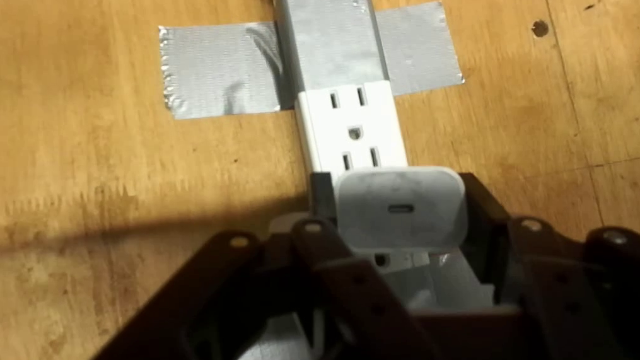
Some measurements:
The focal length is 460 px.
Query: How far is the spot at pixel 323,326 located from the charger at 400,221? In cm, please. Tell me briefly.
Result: Best guess: 6.1 cm.
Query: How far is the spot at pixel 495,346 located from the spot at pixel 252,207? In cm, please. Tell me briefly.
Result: Best guess: 14.9 cm.
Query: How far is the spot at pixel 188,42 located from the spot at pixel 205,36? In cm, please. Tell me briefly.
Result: Best guess: 0.9 cm.
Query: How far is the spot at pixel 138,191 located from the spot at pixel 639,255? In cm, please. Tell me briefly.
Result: Best guess: 19.4 cm.
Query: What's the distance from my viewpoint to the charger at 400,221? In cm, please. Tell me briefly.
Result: 15.6 cm, roughly.
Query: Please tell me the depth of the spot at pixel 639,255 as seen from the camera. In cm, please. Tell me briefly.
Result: 11.7 cm from the camera.
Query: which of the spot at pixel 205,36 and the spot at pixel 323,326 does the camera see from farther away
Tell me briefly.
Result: the spot at pixel 205,36
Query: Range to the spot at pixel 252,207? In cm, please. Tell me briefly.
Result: Roughly 22.2 cm.
